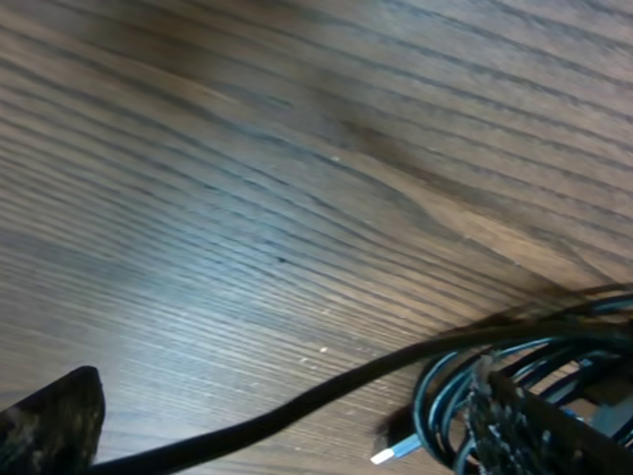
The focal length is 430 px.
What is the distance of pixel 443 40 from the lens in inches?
4.48

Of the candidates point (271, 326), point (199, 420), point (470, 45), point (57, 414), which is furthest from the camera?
point (199, 420)

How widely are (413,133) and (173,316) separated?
112 mm

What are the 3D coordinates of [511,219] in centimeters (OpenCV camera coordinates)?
(6.5, -0.6, 14.7)

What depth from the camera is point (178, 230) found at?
0.472 feet

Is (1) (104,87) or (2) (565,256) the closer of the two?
(1) (104,87)

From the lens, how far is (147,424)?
210mm

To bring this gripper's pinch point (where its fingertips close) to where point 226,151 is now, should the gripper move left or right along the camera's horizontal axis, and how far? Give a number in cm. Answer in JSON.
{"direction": "left", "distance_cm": 2.1}

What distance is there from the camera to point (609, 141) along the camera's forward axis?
132 mm

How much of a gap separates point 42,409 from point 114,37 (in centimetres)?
9.1

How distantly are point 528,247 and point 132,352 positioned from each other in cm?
16.1

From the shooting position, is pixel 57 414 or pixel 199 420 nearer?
pixel 57 414

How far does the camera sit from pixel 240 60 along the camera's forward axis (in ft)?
0.374

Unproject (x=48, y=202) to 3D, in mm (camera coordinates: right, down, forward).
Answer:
(-89, -12, 135)

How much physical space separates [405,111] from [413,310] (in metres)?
0.080

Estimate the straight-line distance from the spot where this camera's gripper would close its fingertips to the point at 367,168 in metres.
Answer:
0.071

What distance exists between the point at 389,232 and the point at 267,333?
2.59 inches

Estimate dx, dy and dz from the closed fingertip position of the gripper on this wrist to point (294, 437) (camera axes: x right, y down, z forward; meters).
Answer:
(-0.004, 0.069, 0.124)

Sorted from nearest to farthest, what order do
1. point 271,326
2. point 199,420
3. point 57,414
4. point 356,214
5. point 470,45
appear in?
point 57,414
point 470,45
point 356,214
point 271,326
point 199,420

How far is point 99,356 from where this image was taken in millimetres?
179

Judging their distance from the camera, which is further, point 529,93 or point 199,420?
point 199,420

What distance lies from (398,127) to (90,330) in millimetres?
143

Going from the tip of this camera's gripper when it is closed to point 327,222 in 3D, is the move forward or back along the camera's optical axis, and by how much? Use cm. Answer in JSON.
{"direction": "forward", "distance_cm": 5.0}

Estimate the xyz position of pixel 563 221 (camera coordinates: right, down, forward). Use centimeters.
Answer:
(8.3, -0.5, 14.8)

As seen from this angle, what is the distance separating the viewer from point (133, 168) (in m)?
0.130

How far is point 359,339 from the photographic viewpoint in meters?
0.179

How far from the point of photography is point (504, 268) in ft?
0.522
